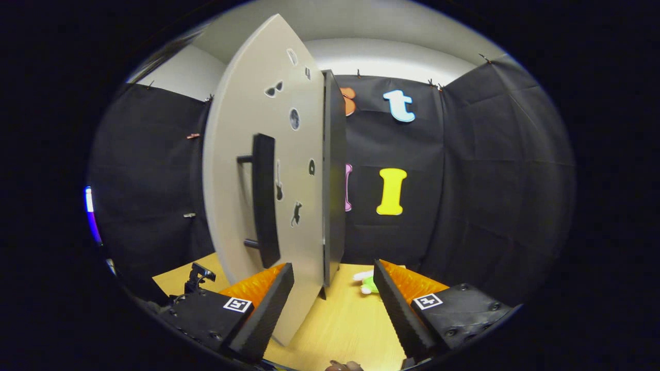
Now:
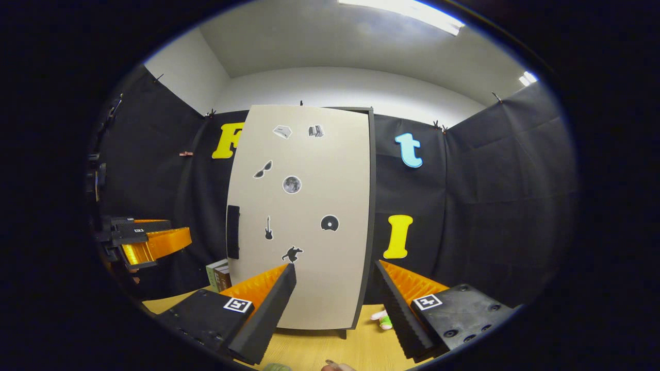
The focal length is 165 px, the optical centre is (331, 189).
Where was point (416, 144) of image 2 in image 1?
[408, 100]
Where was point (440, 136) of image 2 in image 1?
[435, 94]
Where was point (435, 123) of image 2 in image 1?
[429, 82]
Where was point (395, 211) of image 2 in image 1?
[388, 165]
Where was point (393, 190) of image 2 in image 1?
[385, 144]
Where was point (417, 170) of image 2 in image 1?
[409, 125]
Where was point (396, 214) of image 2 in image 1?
[389, 168]
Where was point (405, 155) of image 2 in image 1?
[394, 110]
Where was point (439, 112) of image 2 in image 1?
[435, 73]
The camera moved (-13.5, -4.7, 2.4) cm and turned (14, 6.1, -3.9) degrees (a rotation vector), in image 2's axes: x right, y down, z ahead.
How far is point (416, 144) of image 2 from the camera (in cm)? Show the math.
In image 1: (408, 100)
Lens distortion: too large to triangulate
Estimated depth ≈ 90.2 cm
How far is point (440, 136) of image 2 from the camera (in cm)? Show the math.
In image 1: (435, 94)
Lens distortion: too large to triangulate
Estimated depth ≈ 92.3 cm
